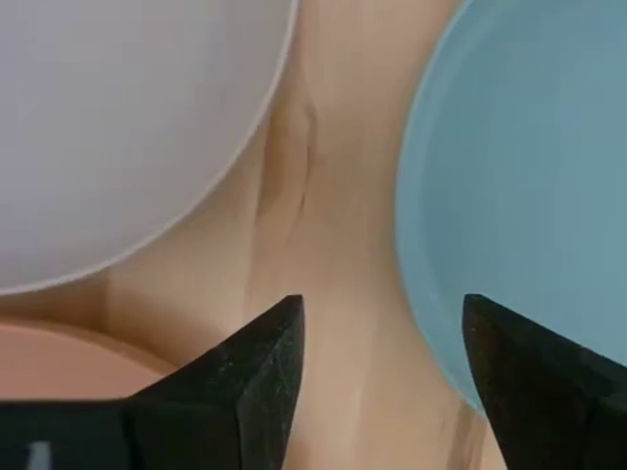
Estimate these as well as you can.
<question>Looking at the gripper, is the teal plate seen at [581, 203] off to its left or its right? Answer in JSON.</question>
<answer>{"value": "right"}</answer>
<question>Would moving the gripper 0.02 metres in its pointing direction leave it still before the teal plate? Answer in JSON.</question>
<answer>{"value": true}</answer>
